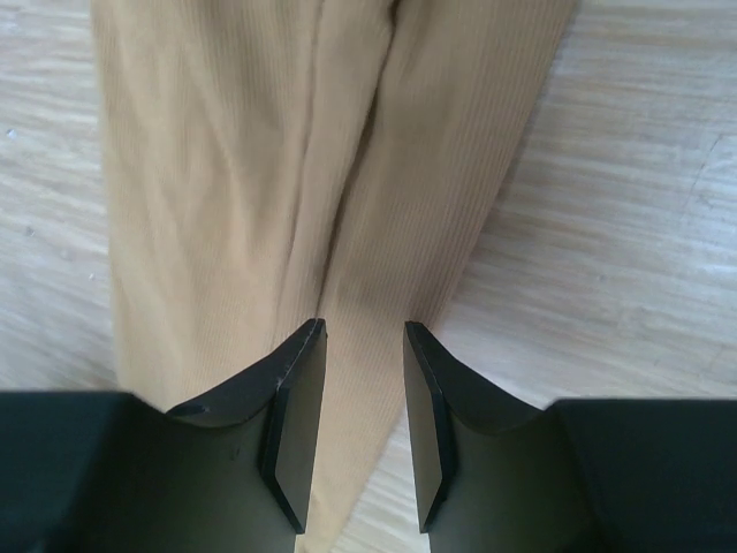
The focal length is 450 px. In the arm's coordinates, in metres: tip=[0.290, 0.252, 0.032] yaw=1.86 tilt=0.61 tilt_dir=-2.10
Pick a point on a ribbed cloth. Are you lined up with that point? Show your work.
Ribbed cloth: pixel (308, 152)
Spot straight below the gripper: (380, 310)
Offset right in the image ≈ -0.026 m
Offset up in the image ≈ 0.054 m
Image right, in the arm's axes = (cos(yaw), sin(yaw)) = (cos(1.86), sin(1.86)) = (-0.285, 0.958)
Image up, in the arm's axes = (-sin(yaw), cos(yaw)) = (-0.958, -0.285)
Move = offset right · image right + offset up · image up = -0.026 · (-0.285, 0.958) + 0.054 · (-0.958, -0.285) = (-0.044, -0.040) m
Goal = tip + move = (0.290, 0.252) + (-0.044, -0.040) = (0.246, 0.212) m
Distance to move = √((-0.044)² + (-0.040)²) = 0.059 m
Lined up (within 0.02 m)? 0.059 ≥ 0.02, so no
